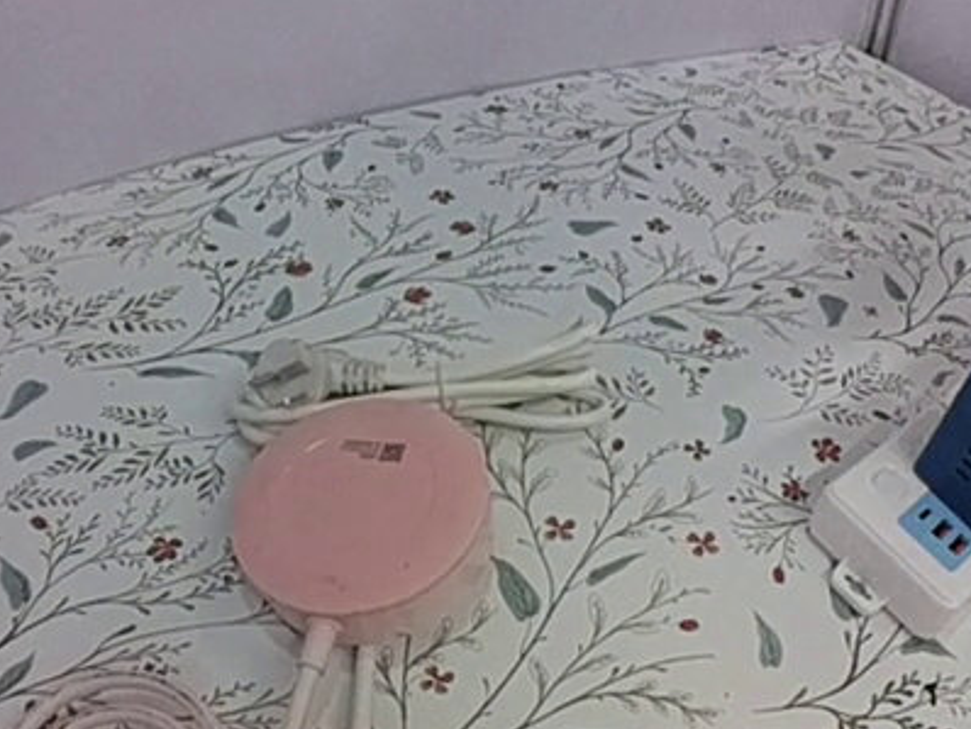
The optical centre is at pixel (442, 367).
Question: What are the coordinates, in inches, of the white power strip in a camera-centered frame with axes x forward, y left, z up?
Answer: (11.5, -7.3, -3.0)

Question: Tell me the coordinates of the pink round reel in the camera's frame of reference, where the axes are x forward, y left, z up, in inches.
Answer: (12.0, 1.1, -2.0)

